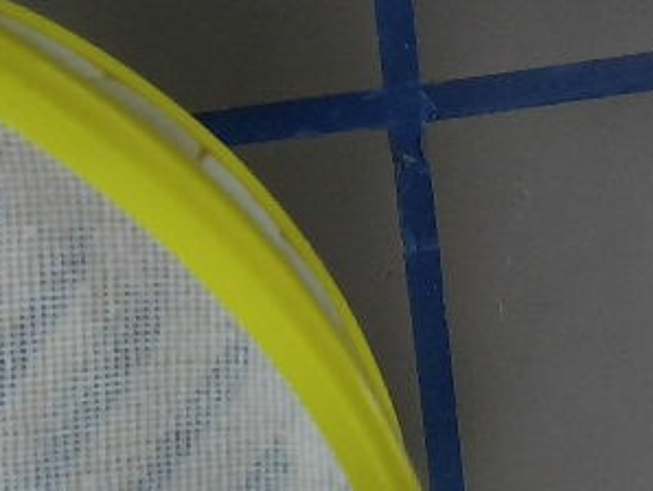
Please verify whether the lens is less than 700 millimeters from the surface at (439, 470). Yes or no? Yes
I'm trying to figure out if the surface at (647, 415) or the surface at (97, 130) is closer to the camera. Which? The surface at (97, 130)
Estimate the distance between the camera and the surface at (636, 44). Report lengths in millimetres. Roughly 271 millimeters
